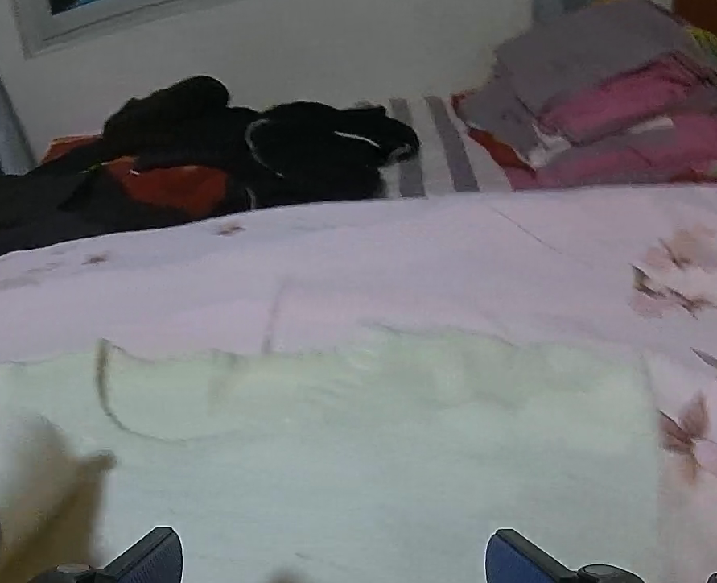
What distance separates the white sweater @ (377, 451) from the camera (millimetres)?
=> Looks like 248 mm.
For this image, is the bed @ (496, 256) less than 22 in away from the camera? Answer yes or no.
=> yes
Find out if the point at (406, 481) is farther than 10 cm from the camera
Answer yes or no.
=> yes
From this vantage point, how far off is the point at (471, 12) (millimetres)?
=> Close to 1681 mm.
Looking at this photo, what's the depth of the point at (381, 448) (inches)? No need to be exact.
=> Maybe 10 in.
